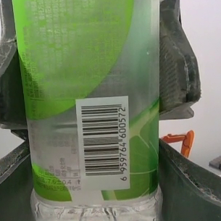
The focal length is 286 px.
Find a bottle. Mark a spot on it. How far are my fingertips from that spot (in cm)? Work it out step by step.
Where the fingertips would meet: pixel (97, 143), depth ≈ 14.9 cm
Bottle: pixel (85, 79), depth ≈ 9.0 cm
Forward = object depth - fingertip depth = 9.0 - 14.9 = -5.9 cm
Right of the fingertips ≈ -0.3 cm
Down from the fingertips ≈ -2.8 cm
Straight-line distance = sqrt(forward^2 + right^2 + down^2) = sqrt((-5.9)^2 + (-0.3)^2 + (-2.8)^2) = 6.5 cm
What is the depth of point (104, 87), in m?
0.091
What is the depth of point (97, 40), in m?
0.088
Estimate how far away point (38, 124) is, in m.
0.097
